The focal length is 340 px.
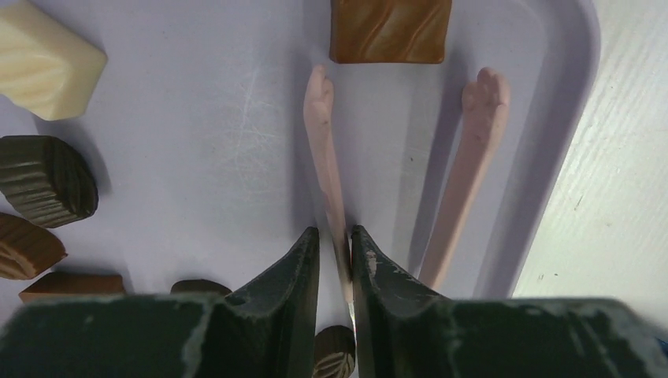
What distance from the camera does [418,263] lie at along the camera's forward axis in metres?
0.162

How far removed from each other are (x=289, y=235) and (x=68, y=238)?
0.098 meters

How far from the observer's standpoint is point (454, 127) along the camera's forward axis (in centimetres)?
12.9

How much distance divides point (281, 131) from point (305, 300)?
0.068m

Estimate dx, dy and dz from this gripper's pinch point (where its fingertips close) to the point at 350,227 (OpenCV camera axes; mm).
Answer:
(7, -2, 1)

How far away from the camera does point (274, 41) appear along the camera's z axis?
113 millimetres

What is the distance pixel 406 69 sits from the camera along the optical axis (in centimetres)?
11.9

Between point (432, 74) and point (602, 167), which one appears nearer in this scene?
point (432, 74)

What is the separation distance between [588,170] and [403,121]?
8.3cm

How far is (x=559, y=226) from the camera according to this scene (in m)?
0.154

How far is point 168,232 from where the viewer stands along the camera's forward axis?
149mm

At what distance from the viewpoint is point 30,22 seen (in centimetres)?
10.2

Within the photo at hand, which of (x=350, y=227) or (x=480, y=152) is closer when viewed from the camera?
(x=480, y=152)

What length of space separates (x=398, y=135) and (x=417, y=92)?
0.017m

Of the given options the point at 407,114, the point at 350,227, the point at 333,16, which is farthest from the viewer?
the point at 350,227

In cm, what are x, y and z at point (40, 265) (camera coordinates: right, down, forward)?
(-12.7, 3.2, 14.3)

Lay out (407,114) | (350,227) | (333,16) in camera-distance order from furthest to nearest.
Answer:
(350,227)
(407,114)
(333,16)

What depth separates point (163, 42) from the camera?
0.112 meters

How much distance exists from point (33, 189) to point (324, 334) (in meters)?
0.139

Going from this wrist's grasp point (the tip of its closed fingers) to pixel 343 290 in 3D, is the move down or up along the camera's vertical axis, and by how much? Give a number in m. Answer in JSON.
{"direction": "down", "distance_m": 0.030}

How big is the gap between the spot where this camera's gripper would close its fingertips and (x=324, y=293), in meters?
0.039

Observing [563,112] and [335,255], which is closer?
[563,112]

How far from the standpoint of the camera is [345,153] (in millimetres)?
133

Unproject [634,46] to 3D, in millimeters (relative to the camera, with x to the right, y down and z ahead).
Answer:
(103, -50, 118)

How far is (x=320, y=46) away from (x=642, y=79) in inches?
4.63

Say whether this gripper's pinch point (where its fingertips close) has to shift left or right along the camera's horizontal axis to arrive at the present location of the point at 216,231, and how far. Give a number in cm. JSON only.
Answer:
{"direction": "left", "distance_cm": 5.2}

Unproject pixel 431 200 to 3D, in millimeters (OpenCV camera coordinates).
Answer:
(39, 4, 145)
